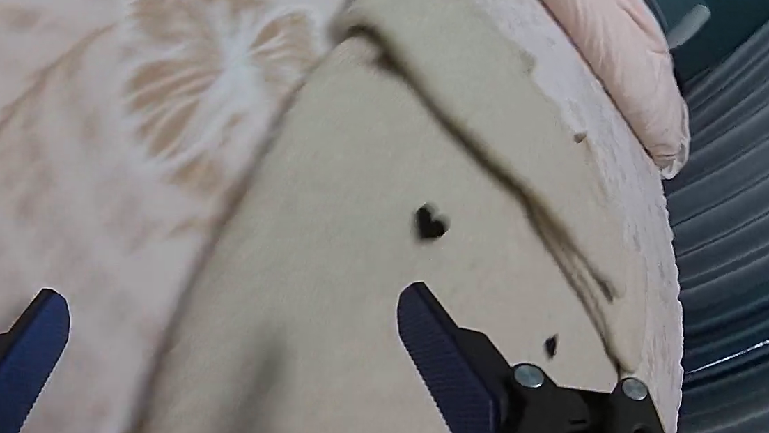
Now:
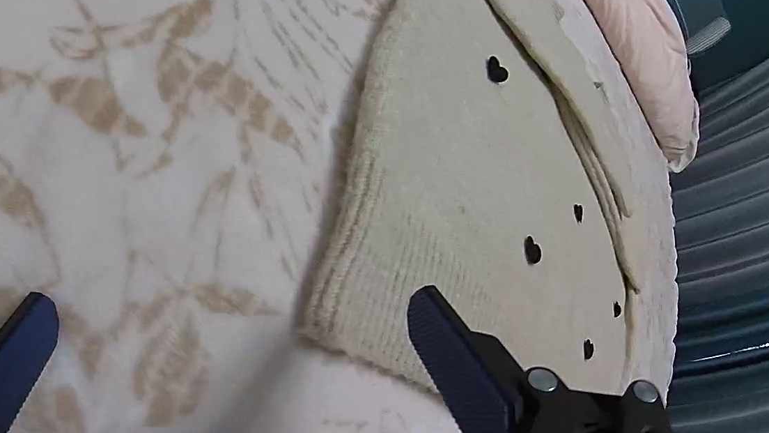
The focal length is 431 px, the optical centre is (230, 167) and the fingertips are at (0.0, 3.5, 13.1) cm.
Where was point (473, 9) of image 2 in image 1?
[395, 131]
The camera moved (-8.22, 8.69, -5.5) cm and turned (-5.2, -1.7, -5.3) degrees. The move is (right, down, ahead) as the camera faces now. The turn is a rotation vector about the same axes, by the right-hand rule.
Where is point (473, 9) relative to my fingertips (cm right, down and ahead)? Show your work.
Same point in image 1: (395, 131)
Lens distortion: too large to triangulate
Depth by eye ≈ 26.3 cm
Right of the camera ≈ 17.8 cm
Down from the camera ≈ -11.5 cm
Offset = (right, down, depth) - fingertips = (17.8, -11.5, 26.3) - (0.0, 3.5, 13.1) = (17.8, -15.0, 13.2) cm
Would the fingertips close on that exact spot? no
